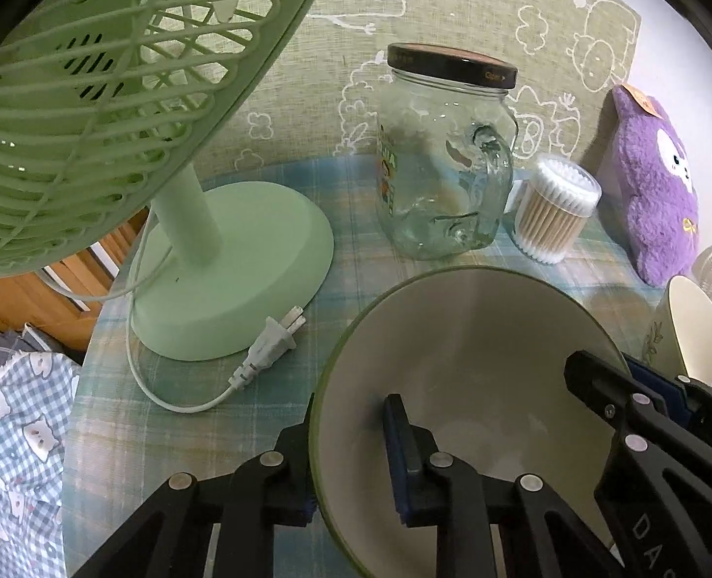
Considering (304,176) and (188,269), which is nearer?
(188,269)

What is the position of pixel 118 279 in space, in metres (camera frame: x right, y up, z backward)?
(-0.214, 0.016, -0.211)

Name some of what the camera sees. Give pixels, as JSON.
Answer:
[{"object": "green desk fan", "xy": [105, 129]}]

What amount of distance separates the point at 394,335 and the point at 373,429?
0.121ft

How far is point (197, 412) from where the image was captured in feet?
0.47

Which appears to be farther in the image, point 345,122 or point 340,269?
point 345,122

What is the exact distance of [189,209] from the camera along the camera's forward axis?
162mm

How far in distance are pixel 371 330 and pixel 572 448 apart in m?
0.11

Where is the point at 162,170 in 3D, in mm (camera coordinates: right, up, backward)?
(-62, 41, -78)

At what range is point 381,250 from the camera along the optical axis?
216mm

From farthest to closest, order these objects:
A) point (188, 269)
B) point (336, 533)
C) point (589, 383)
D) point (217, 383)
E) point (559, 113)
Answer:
point (559, 113) > point (188, 269) > point (217, 383) > point (589, 383) > point (336, 533)

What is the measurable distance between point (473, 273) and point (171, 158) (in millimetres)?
117

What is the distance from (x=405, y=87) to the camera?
128mm

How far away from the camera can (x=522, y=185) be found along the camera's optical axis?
0.20m

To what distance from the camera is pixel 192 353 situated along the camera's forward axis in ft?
0.53

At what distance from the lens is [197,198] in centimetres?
16.5

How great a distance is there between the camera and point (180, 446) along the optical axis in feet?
0.43

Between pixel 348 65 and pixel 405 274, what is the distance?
18.8 centimetres
